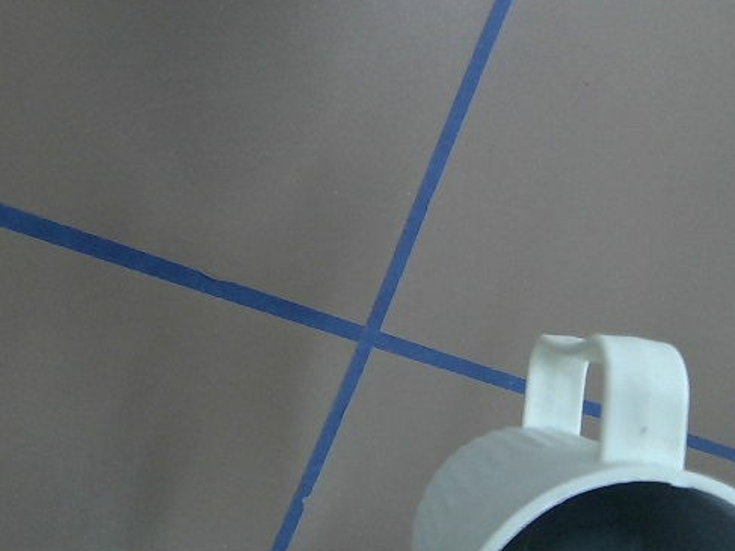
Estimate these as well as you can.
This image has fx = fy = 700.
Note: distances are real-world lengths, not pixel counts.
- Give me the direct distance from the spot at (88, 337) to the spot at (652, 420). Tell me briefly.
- About 0.276 m.
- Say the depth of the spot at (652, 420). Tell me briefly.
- Looks like 0.149 m.
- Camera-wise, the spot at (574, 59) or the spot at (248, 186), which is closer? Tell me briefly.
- I'd say the spot at (248, 186).
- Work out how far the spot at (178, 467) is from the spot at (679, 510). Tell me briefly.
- Close to 0.270 m.
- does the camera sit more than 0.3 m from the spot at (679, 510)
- no
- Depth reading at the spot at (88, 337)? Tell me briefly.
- Roughly 0.343 m.
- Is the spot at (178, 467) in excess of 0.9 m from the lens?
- no
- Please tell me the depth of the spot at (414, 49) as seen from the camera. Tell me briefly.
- 0.371 m from the camera.
